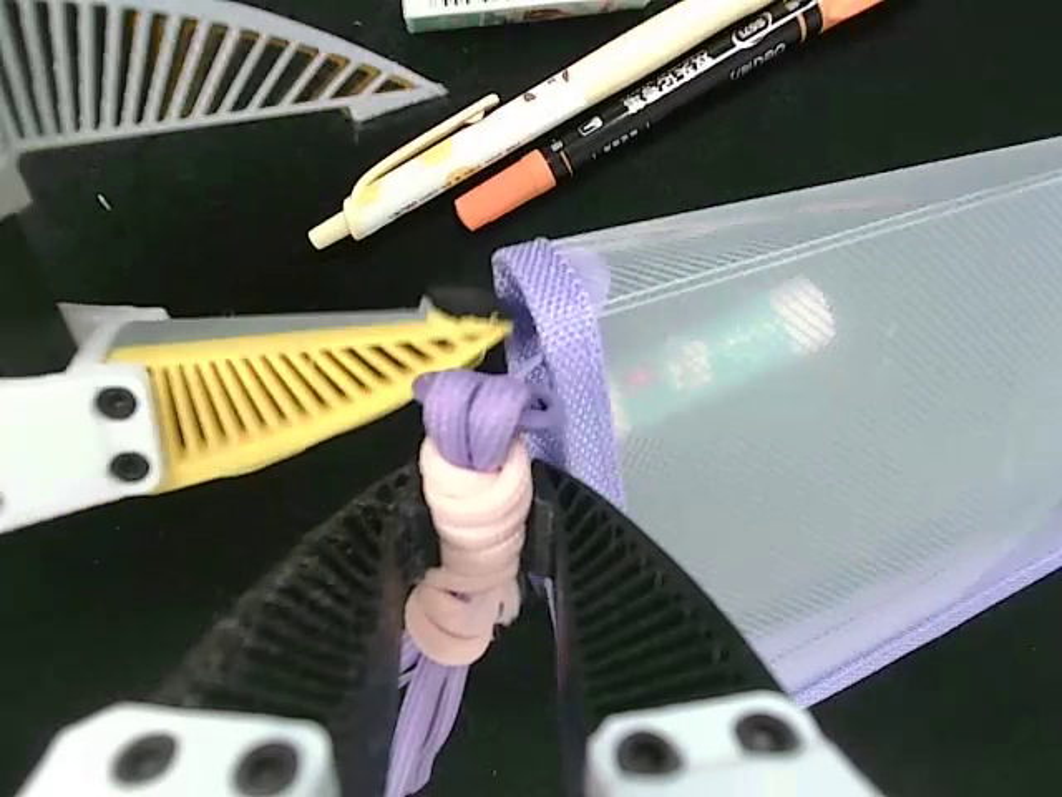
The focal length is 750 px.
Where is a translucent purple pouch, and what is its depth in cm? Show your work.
Pixel: (797, 400)
Endpoints: (809, 189), (904, 653)
Apparent size = sqrt((904 - 809)^2 + (653 - 189)^2) = 474 px
Real size: about 15.3 cm
Distance = focal length * real size / apparent size = 750 * 15.3 / 474 = 24.2 cm
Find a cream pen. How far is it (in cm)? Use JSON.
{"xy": [550, 98], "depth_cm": 19.2}
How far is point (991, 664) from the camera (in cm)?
25.1
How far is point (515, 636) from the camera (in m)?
0.236
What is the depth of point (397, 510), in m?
0.117
